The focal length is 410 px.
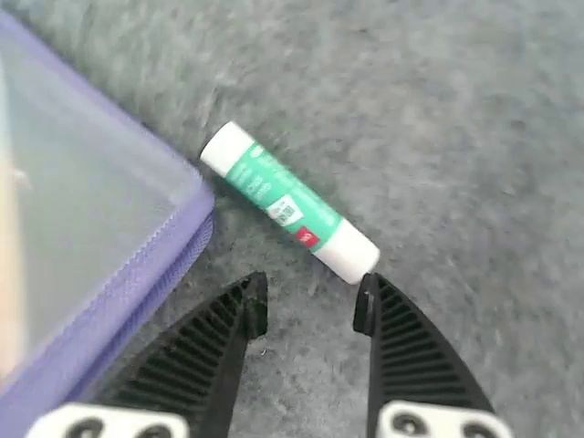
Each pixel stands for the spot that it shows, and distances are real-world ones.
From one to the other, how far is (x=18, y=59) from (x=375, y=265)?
174mm

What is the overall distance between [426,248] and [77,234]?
0.494 feet

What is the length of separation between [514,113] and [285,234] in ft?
0.38

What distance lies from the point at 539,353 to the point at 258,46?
0.615 feet

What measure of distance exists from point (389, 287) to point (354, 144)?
0.254ft

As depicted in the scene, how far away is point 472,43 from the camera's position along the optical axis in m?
0.18

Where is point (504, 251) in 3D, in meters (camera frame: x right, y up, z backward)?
(0.092, -0.014, -0.187)

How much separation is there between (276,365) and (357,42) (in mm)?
147

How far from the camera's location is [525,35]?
184 mm

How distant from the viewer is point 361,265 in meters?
0.17

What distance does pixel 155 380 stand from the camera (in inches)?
3.35

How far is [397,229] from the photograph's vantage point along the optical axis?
184 millimetres

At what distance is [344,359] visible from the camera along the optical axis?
18.5 cm

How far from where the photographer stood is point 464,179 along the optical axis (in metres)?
0.18

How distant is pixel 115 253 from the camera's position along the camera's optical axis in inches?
6.82

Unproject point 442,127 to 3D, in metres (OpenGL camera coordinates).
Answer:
(0.063, 0.041, -0.183)

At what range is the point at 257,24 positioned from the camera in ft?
0.58

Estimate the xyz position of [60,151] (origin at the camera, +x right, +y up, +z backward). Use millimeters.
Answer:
(-100, 29, -172)
